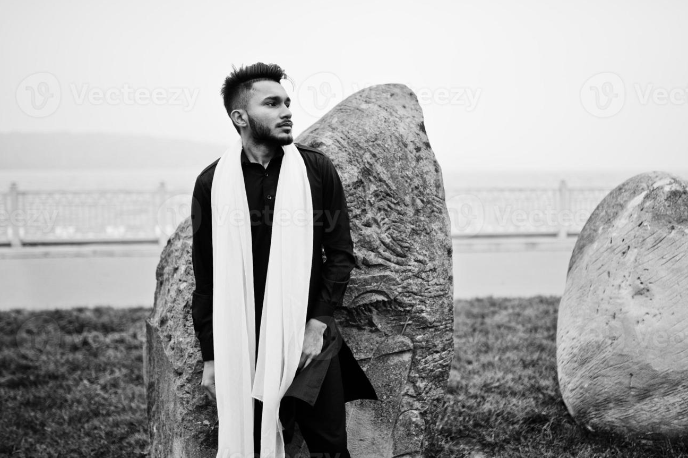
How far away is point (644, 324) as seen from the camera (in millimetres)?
3374

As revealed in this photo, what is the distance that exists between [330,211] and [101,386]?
3.20 metres

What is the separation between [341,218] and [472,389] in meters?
2.53

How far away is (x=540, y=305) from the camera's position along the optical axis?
6.52 m

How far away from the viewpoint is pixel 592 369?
139 inches

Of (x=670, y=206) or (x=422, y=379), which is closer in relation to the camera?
(x=422, y=379)

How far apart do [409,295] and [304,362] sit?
2.41 ft

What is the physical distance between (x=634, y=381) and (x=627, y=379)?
38 millimetres

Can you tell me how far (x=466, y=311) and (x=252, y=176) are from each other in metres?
4.48

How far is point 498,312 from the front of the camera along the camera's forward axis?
20.8ft

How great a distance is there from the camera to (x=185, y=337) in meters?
2.67

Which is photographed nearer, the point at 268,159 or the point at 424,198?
the point at 268,159

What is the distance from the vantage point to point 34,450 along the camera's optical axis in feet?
12.2

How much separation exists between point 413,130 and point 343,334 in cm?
100

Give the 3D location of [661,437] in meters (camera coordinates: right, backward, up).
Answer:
(1.69, -3.43, -1.11)

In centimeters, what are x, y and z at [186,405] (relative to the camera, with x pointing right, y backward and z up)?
(-63, -263, -71)

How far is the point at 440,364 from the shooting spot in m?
2.92

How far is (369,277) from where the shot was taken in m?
2.77

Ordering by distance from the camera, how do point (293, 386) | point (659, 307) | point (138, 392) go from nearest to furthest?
point (293, 386) < point (659, 307) < point (138, 392)

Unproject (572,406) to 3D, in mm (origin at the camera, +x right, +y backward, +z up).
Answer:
(1303, -3673, -1009)

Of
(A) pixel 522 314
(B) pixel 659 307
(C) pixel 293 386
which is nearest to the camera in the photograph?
(C) pixel 293 386

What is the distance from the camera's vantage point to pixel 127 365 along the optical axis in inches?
204
